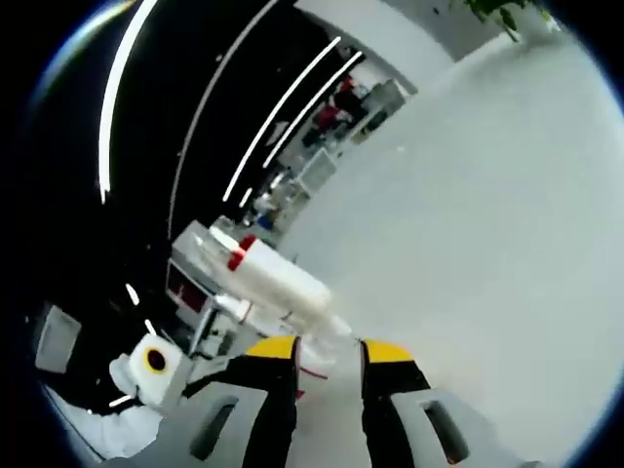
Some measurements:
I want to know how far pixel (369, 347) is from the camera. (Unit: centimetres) Roughly 9.5 cm from the viewpoint.
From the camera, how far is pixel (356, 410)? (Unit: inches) I'd estimate 4.5 in.
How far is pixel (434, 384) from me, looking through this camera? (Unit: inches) Estimated at 3.4 in.
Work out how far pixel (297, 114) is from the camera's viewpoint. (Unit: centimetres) Estimated at 358.3 cm.
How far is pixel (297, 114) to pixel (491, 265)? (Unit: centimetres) Just about 442.1 cm.
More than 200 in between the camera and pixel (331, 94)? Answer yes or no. No
